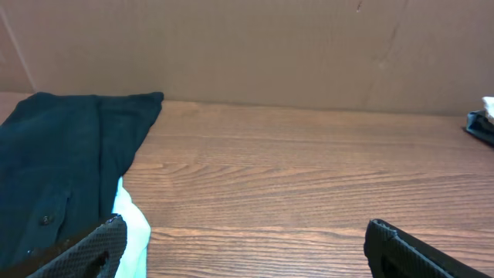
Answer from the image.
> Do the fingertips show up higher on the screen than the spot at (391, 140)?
No
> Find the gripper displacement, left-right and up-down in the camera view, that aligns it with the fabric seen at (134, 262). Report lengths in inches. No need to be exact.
Left 4 inches / down 6 inches
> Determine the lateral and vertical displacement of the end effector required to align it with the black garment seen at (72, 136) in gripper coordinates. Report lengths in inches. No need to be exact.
Left 11 inches / down 4 inches
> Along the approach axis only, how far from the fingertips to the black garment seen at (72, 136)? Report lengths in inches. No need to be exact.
Around 11 inches
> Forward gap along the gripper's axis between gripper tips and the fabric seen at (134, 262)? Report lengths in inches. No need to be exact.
Around 4 inches
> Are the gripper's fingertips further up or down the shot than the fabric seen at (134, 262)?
Up
